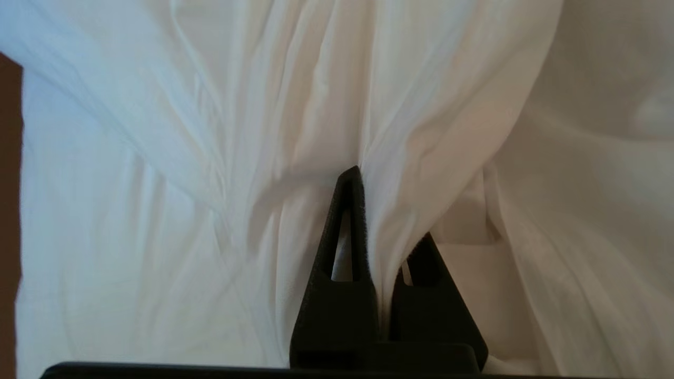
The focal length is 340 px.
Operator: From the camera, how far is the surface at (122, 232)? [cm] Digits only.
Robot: 30.0
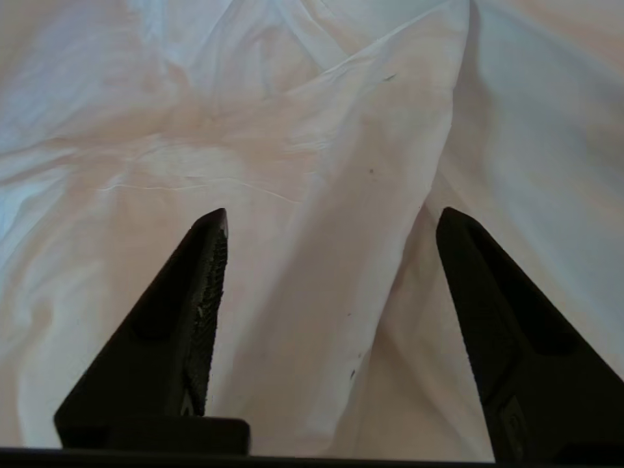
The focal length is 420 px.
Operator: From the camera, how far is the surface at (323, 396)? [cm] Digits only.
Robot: 16.3
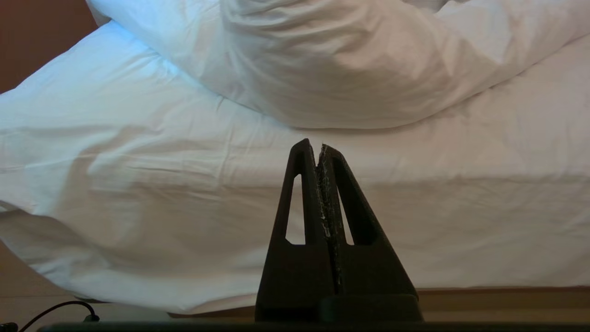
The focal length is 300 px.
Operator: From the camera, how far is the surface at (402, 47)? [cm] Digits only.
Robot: 28.6
